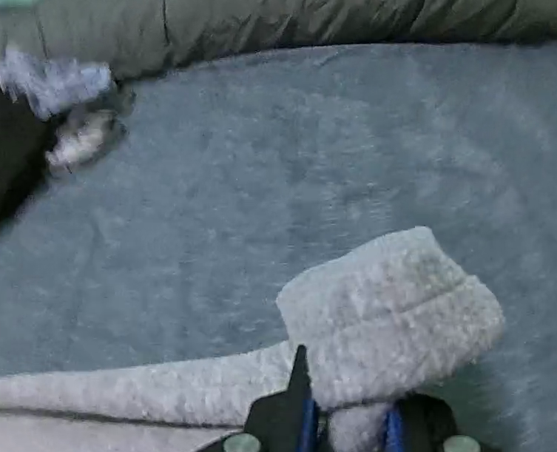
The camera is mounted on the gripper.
Could you tell me how far apart point <531, 169> and point <56, 49> really are? Answer in a sentence.
Answer: They're about 730 millimeters apart.
Can you tell how far point <398, 211> is from the camera? Tell me briefly.
Answer: 432 millimeters or so.
How far from the camera would you say point <373, 378> is? Answer in a sentence.
Answer: It's 91 millimeters away.
camera to point <153, 163> distance pls
Answer in a sentence.
Answer: The camera is 544 millimeters from point <153, 163>.
